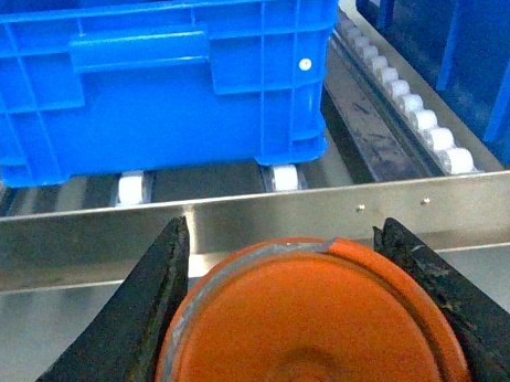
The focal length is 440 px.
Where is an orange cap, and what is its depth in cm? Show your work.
Location: (295, 319)
Opposite edges: (172, 320), (445, 320)
Size in pixels = 445 - 172 = 273 px
Physical size ≈ 4.1 cm
Depth = focal length × physical size / size in pixels = 440 × 4.1 / 273 = 6.6 cm
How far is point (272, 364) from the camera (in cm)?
6.4
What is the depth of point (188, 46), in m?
0.332
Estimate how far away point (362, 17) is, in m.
0.759
